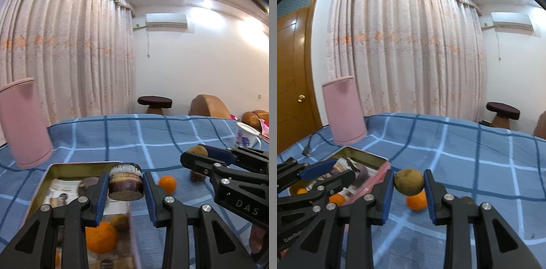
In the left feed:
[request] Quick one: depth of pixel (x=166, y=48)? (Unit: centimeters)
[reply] approx. 207.4 cm
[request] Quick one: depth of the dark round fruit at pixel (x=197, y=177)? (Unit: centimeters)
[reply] approx. 23.6 cm
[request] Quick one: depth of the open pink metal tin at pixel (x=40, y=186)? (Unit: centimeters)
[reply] approx. 15.5 cm
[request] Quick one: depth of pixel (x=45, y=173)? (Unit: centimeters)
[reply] approx. 18.0 cm
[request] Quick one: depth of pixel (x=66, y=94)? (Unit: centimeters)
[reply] approx. 105.4 cm
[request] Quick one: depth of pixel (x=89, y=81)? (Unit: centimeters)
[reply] approx. 125.1 cm
